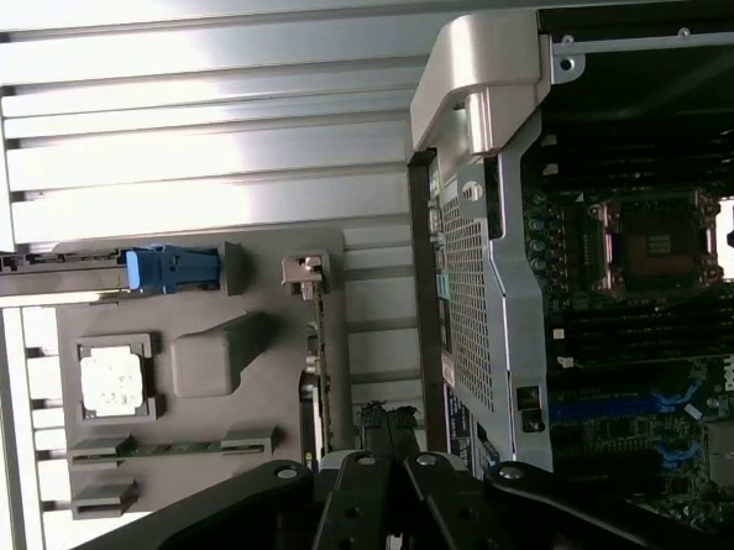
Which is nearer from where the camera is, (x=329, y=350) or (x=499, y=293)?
(x=499, y=293)

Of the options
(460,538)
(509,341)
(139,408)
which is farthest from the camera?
(139,408)

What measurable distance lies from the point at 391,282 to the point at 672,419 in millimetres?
234

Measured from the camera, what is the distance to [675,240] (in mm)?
358

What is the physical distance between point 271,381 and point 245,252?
0.324 feet

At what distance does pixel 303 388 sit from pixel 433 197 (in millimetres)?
158

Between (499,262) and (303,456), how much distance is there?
0.17m

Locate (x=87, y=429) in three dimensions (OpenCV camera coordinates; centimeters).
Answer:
(-21.0, 11.6, 35.7)

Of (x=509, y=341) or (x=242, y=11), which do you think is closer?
(x=509, y=341)

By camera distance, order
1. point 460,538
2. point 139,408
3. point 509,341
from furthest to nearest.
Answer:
point 139,408 → point 509,341 → point 460,538

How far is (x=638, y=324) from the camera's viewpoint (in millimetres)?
358

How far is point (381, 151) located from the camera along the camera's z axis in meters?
0.37

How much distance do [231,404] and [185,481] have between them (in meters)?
0.07

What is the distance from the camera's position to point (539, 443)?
20.6 centimetres

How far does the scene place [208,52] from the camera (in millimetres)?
364

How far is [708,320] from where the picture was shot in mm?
359

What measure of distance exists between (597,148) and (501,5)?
5.12 inches

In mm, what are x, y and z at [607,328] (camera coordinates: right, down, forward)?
(176, 39, 357)

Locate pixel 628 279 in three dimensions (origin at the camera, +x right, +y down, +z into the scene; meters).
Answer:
(0.191, 0.004, 0.357)

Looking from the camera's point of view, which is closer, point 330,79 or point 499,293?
point 499,293

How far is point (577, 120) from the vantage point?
13.85 inches

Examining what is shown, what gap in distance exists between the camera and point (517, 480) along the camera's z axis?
3.95 inches

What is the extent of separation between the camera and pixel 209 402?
363 millimetres
